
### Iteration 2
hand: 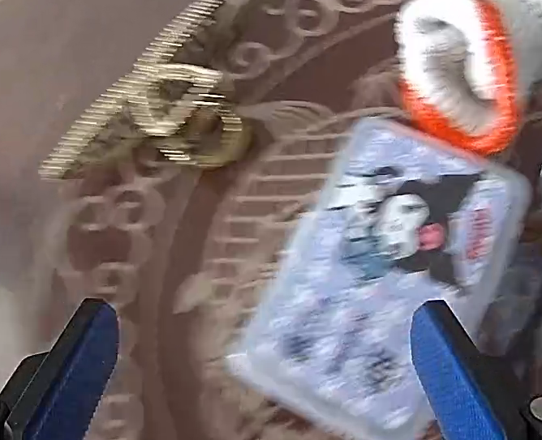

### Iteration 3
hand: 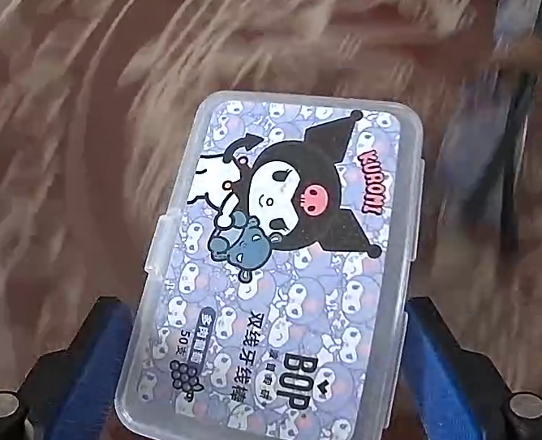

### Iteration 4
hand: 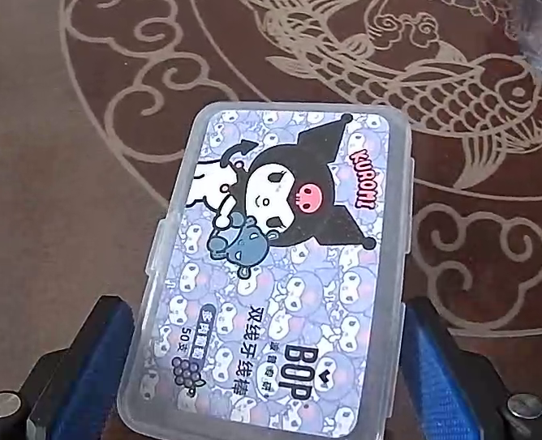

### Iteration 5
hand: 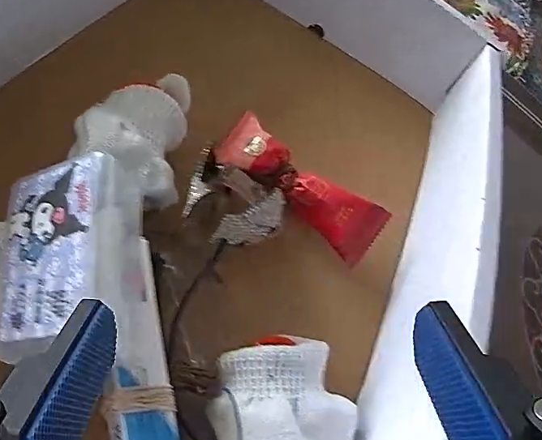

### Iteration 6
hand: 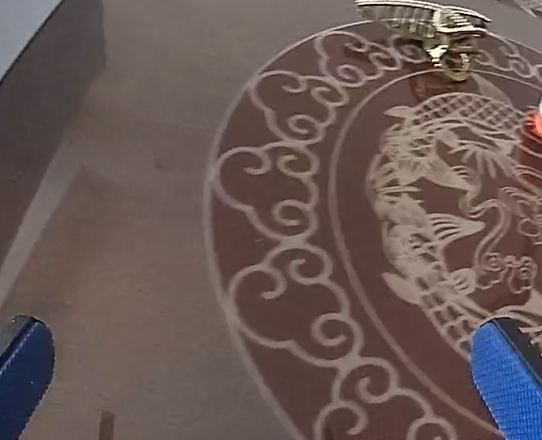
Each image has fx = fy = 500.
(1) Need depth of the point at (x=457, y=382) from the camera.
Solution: Approx. 18.6 centimeters.
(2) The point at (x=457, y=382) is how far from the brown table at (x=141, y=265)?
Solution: Approx. 13.6 centimeters.
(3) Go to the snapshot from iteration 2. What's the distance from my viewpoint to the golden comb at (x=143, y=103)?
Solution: Approx. 18.1 centimeters.
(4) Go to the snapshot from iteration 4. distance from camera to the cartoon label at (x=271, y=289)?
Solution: Approx. 11.0 centimeters.
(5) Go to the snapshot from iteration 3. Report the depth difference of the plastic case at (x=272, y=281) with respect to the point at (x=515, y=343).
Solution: Approx. -3.8 centimeters.
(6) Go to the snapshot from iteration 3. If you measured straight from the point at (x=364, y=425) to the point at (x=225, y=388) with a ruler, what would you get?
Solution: Approx. 3.0 centimeters.
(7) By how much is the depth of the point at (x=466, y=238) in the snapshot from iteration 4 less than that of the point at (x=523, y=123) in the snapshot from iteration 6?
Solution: 11.4 centimeters.
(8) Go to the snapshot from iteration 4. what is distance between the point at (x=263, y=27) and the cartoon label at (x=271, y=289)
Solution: Approx. 12.4 centimeters.
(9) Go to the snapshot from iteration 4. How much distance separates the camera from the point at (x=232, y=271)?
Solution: Approx. 11.3 centimeters.
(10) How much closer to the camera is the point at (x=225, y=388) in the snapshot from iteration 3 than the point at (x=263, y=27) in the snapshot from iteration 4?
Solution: 9.1 centimeters.
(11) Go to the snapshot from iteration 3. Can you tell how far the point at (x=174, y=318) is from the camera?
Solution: Approx. 10.8 centimeters.
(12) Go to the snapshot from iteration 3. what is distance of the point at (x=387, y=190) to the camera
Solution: Approx. 11.0 centimeters.
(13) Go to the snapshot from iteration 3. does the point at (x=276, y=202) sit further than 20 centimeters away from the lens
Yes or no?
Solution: No.
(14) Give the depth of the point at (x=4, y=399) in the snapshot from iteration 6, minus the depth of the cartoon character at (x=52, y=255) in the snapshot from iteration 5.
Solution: -10.5 centimeters.
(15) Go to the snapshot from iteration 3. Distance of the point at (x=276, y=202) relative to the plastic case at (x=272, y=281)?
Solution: Approx. 1.9 centimeters.
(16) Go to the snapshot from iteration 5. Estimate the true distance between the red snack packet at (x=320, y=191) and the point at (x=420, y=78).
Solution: Approx. 22.4 centimeters.
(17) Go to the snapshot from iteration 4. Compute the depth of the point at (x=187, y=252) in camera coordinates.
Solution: Approx. 11.7 centimeters.
